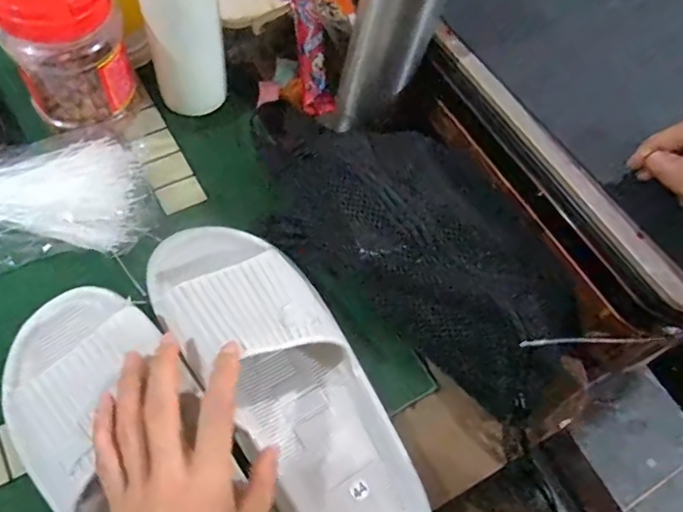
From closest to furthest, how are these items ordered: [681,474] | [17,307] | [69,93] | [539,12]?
[69,93], [17,307], [539,12], [681,474]

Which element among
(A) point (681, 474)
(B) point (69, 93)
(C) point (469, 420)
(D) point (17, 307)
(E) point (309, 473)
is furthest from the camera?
(A) point (681, 474)

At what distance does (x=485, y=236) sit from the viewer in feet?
1.512

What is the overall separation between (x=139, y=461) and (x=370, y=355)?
0.647 feet

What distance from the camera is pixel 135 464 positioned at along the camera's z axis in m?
0.312

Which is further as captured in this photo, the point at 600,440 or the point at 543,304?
the point at 600,440

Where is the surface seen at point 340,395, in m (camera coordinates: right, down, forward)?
(-0.001, 0.101, 0.411)

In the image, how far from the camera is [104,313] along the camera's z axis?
41.5 cm

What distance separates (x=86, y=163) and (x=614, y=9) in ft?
2.088

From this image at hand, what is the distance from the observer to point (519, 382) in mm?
439

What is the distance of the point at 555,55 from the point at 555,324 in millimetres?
483

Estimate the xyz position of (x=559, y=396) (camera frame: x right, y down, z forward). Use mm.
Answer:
(171, 110, 452)

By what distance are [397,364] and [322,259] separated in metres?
0.105

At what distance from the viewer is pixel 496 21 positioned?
0.788 m

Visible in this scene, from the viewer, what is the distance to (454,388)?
441 mm

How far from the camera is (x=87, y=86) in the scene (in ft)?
1.611

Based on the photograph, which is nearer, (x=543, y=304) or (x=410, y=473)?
(x=410, y=473)

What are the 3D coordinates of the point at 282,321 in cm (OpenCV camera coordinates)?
(-4.1, 4.5, 38.8)

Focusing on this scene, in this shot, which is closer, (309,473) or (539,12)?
(309,473)

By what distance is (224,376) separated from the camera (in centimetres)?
34.3

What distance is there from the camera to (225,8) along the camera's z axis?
1.776 ft

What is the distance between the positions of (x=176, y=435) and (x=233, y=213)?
22.2 cm

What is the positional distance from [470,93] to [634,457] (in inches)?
38.74
